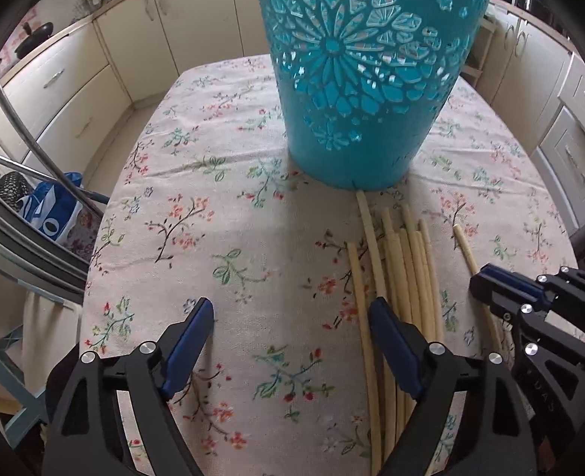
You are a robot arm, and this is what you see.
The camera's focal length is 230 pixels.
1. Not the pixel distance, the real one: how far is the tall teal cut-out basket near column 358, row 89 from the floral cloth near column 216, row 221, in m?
~0.114 m
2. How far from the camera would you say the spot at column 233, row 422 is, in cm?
The spot at column 233, row 422 sits about 8.9 cm away.
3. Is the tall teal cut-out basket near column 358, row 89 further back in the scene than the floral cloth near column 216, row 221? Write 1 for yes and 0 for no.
0
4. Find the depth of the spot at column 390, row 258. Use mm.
131 mm from the camera.
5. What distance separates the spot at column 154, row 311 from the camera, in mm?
117 mm from the camera.
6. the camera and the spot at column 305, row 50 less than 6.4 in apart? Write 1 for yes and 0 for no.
1
